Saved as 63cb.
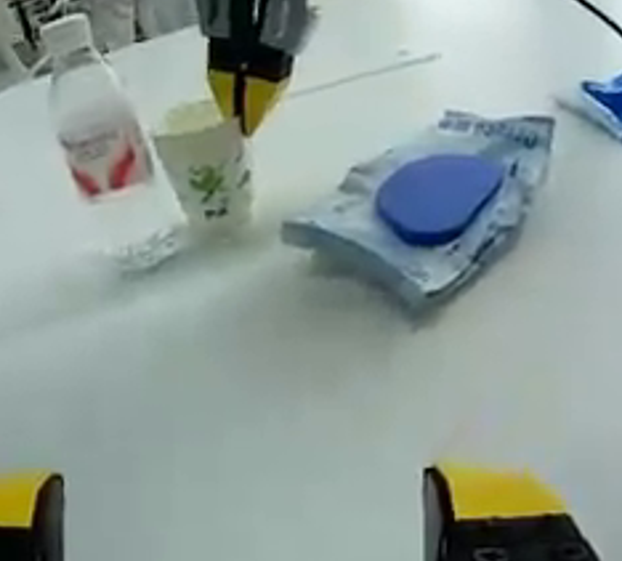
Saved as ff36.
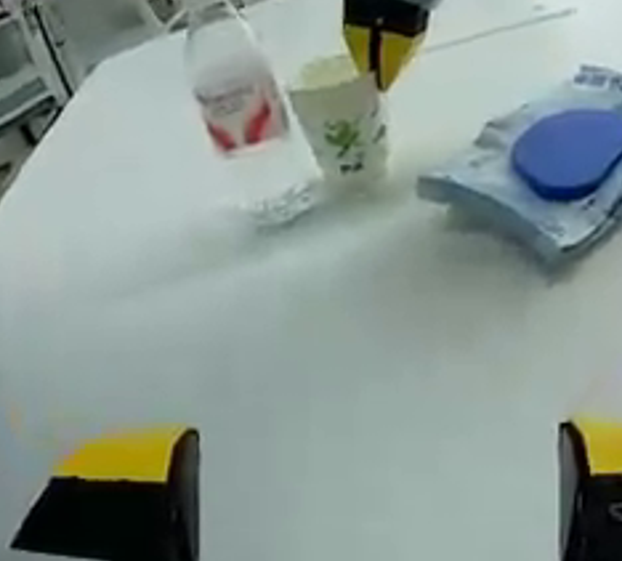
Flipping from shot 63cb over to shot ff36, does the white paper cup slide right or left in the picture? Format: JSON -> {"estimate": "right"}
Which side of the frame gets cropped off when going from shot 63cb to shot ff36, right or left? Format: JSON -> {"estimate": "right"}
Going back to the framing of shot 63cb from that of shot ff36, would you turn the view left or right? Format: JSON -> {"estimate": "right"}
